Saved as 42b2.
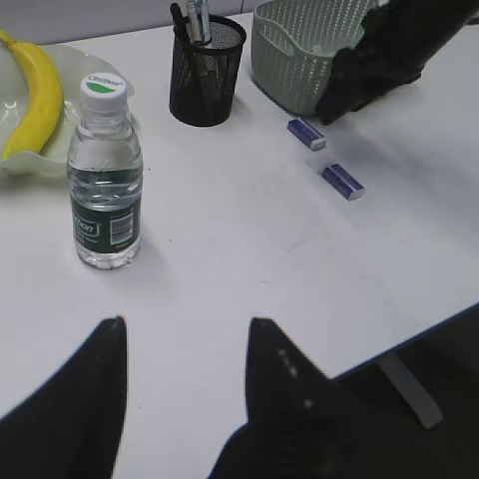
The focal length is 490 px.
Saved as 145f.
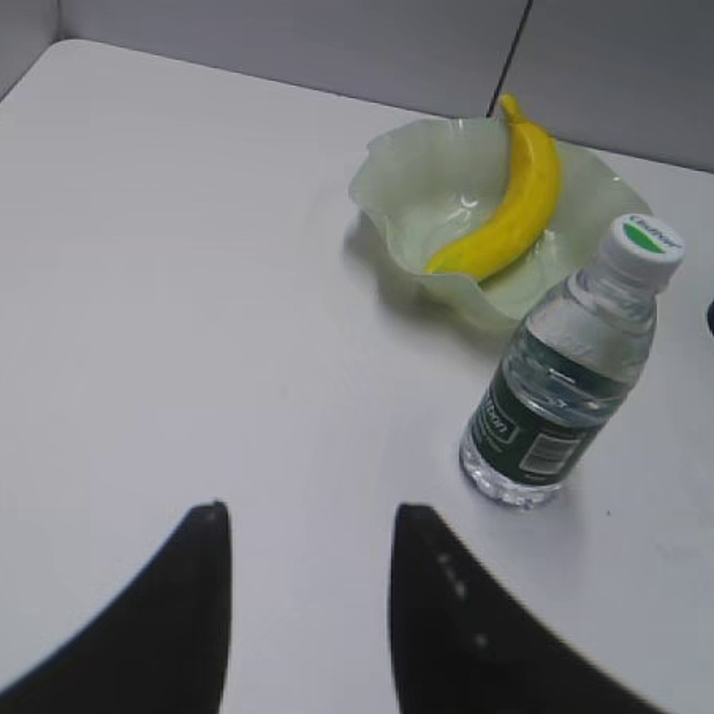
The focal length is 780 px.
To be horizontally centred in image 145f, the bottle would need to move left.
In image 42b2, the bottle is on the left.
